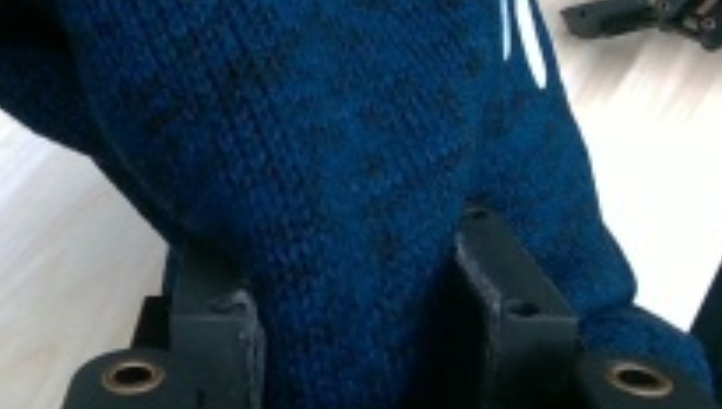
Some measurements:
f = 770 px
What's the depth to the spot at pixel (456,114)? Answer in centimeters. approximately 9.9 centimeters
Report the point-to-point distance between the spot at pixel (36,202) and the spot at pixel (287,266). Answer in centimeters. approximately 26.5 centimeters
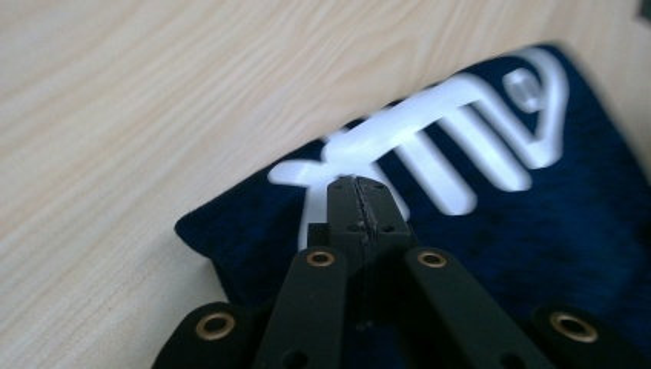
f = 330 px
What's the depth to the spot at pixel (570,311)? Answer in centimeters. approximately 5.8 centimeters
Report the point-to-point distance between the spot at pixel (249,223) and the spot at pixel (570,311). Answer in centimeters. approximately 9.9 centimeters
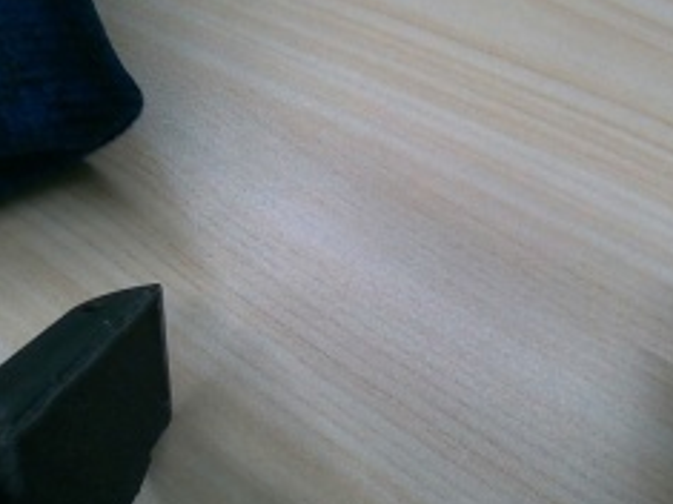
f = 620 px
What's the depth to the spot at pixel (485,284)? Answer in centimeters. approximately 11.3 centimeters
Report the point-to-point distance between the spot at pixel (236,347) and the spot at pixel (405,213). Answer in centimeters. approximately 4.1 centimeters
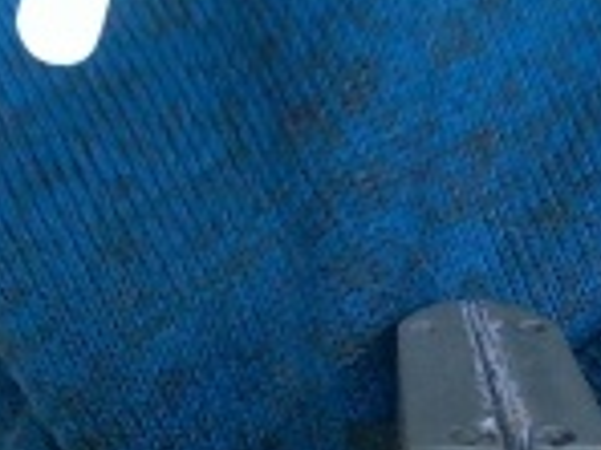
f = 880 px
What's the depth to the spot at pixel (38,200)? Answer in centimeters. approximately 11.6 centimeters
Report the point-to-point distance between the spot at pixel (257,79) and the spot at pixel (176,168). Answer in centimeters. approximately 1.7 centimeters
